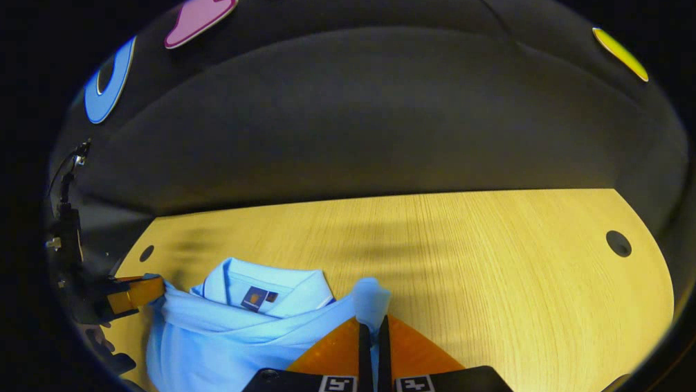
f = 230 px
| pixel column 540, row 169 range from camera | 23.4 centimetres |
| pixel column 470, row 104 distance from lens | 19.1 centimetres |
| distance pixel column 265, row 172 to pixel column 425, row 186 | 22.7 centimetres |
